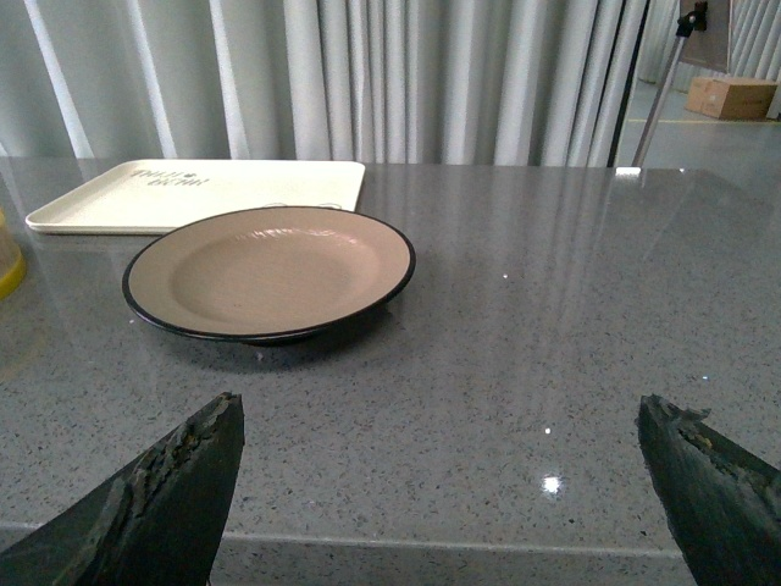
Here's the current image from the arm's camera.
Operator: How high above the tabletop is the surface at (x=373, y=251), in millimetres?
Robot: ~35 millimetres
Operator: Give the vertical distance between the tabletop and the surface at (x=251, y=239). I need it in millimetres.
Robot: ~32 millimetres
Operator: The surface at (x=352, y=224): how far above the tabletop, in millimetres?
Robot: ~43 millimetres
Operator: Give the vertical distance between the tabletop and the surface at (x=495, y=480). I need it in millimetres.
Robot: ~0 millimetres
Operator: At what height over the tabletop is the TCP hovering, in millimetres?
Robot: ~148 millimetres
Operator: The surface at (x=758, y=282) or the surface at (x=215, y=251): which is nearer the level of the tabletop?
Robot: the surface at (x=758, y=282)
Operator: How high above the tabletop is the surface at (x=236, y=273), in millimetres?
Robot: ~23 millimetres
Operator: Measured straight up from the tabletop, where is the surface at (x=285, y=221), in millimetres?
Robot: ~40 millimetres
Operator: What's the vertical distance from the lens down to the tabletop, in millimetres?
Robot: ~219 millimetres
